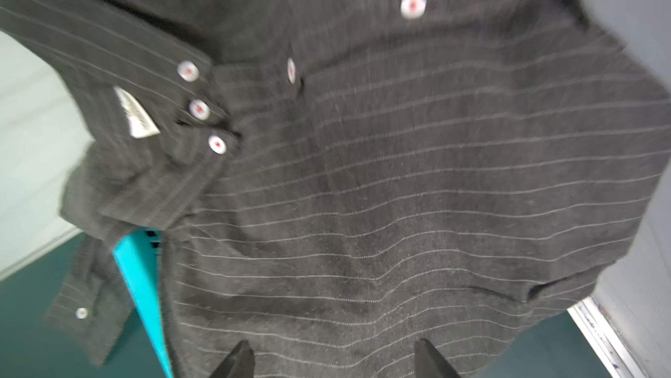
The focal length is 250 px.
The white button seen at (187, 69) is located 0.17 metres from the end effector's fingertips.
